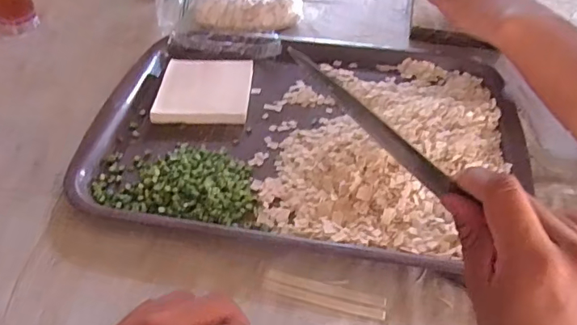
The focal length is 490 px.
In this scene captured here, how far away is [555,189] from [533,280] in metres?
0.24

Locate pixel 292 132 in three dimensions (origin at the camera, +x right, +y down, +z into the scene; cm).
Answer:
(0.5, -3.1, 50.1)

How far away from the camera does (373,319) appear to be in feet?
1.21

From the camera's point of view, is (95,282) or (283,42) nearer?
(95,282)

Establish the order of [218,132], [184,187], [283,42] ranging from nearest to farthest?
[184,187]
[218,132]
[283,42]

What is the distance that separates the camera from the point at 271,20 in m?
0.64

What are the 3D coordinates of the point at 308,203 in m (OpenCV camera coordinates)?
(0.018, 0.036, 0.432)

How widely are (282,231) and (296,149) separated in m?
0.10

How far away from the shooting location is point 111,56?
1.998ft

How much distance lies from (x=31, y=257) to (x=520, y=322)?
0.37m

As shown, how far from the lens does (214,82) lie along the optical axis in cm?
55.2

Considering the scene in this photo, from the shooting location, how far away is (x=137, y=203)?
0.44m

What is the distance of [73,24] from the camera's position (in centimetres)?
66.4

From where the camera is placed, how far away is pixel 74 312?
373mm

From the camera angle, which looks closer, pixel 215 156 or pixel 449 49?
pixel 215 156

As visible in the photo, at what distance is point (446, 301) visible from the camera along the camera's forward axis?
1.244ft

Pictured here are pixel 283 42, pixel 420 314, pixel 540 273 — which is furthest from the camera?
pixel 283 42

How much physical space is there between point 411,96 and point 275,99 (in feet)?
0.49

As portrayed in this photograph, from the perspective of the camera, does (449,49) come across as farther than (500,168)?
Yes

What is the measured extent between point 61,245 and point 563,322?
37.1cm

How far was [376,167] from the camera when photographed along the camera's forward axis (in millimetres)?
438

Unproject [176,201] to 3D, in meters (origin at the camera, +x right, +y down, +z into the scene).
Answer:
(-0.098, 0.034, 0.426)

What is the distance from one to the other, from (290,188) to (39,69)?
359 millimetres
